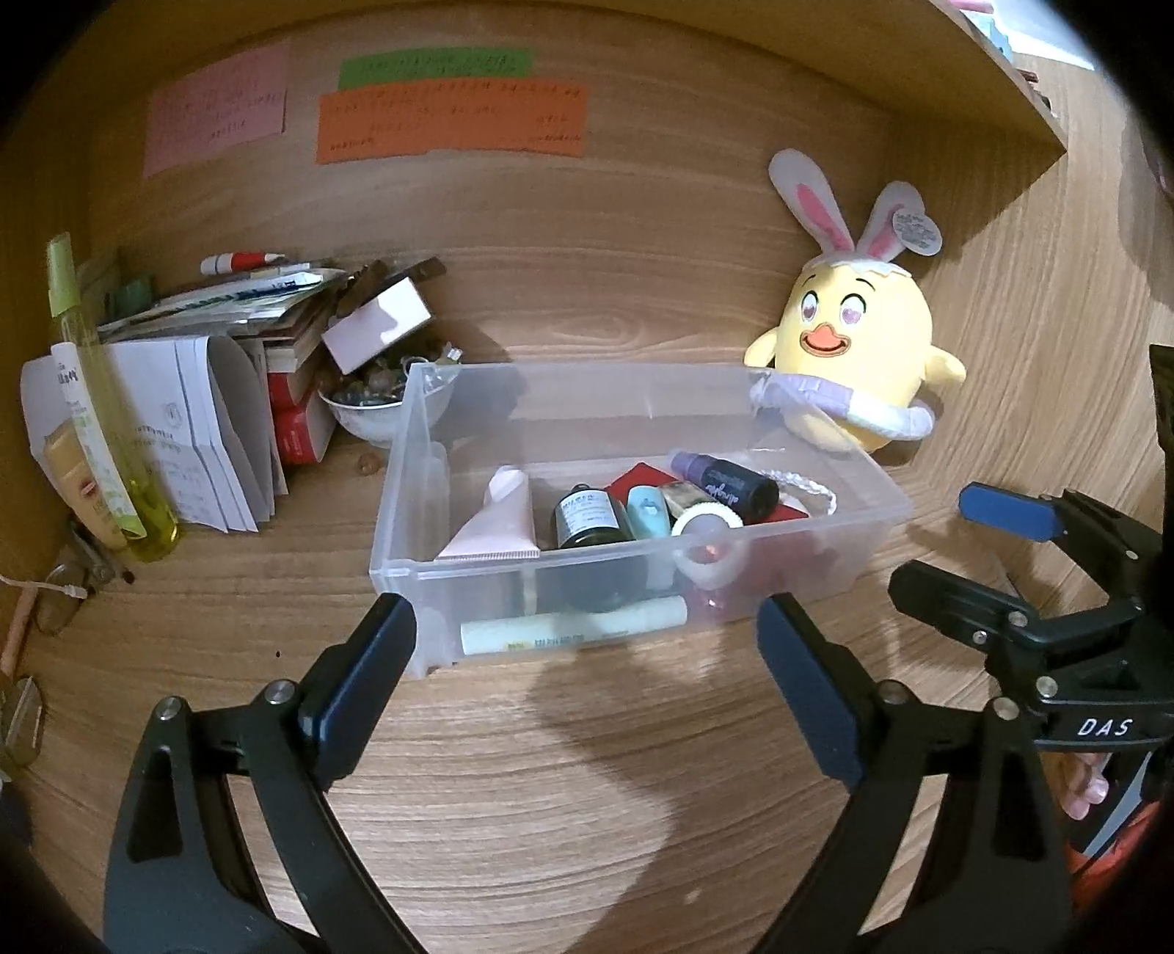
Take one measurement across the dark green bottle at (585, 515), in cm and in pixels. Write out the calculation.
Real size ~ 2.9 cm
Opposite edges: (555, 519), (614, 512)
Apparent size = sqrt((614 - 555)**2 + (519 - 512)**2) = 59 px
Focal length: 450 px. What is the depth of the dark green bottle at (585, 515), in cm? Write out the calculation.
Distance = focal length * real size / apparent size = 450 * 2.9 / 59 = 22.1 cm
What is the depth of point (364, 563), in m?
0.230
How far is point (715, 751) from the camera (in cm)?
16.4
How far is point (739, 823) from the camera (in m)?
0.136
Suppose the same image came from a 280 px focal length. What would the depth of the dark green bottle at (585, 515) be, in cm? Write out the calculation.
Distance = focal length * real size / apparent size = 280 * 2.9 / 59 = 13.8 cm
